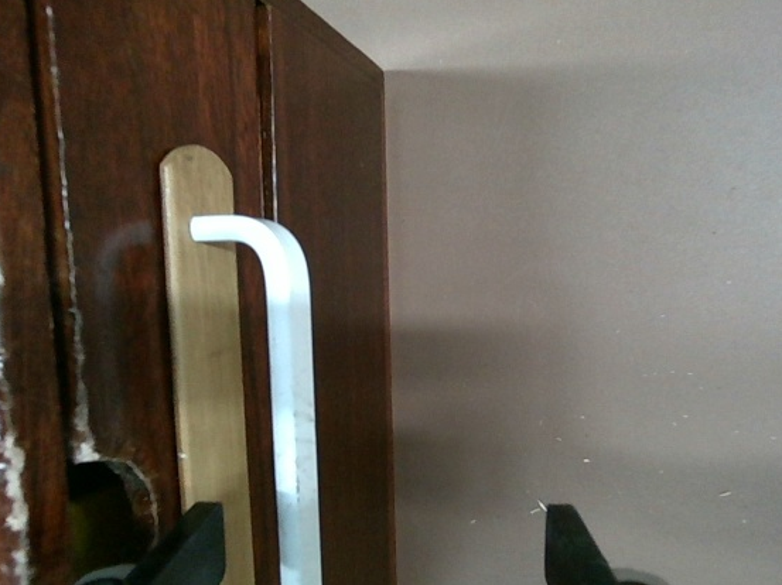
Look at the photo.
the handle bar at column 289, row 404 horizontal offset from tool tip:
2.6 centimetres left.
required vertical fingertip shift to the handle bar at column 289, row 404, wrist frame:
4.0 centimetres up.
